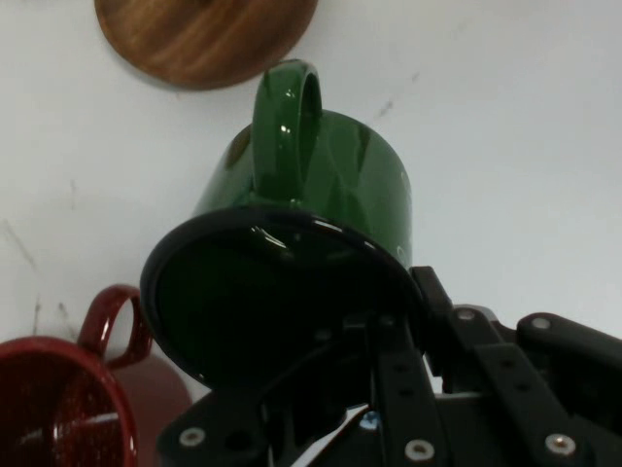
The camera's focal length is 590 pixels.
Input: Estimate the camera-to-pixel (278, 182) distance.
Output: 6 inches
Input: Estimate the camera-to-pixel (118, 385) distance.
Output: 10 inches
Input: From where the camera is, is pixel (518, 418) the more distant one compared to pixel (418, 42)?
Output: no
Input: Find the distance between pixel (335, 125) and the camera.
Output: 8 inches
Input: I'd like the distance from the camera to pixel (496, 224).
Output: 13 inches
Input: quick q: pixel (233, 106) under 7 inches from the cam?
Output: no
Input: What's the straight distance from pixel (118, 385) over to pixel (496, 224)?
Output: 8 inches
